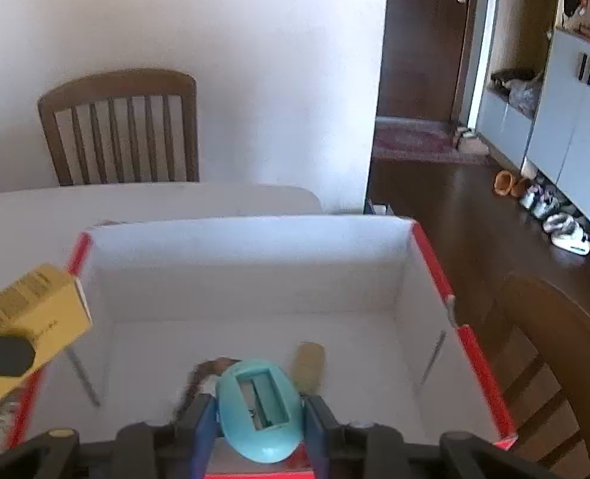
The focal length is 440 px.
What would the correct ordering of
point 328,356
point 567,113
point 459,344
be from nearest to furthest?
point 459,344
point 328,356
point 567,113

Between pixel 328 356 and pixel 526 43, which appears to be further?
pixel 526 43

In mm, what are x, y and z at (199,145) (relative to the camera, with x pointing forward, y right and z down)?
(1314, -286, -290)

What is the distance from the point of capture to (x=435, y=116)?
9.871 feet

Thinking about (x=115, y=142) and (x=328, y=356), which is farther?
(x=115, y=142)

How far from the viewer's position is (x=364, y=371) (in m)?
0.367

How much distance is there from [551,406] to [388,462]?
0.462 meters

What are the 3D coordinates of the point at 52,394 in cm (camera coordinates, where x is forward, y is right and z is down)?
(23.6, -15.3, 9.4)

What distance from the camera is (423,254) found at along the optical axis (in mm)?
340

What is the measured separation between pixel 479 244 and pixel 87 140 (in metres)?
1.638

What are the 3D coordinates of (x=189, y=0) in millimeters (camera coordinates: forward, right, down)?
(1051, -267, -657)

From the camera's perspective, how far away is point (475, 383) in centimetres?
24.6

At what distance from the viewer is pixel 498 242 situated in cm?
192.5

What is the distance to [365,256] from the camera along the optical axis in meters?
0.384

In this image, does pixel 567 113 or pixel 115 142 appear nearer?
pixel 115 142

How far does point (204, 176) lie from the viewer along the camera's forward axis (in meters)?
1.376

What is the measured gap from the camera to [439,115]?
118.37 inches

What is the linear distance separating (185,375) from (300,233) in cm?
15.3

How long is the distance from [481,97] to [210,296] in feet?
9.454

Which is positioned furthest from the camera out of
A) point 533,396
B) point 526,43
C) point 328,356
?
point 526,43

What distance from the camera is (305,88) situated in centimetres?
124.4

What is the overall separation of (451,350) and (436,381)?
36 mm

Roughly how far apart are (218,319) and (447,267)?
1515mm
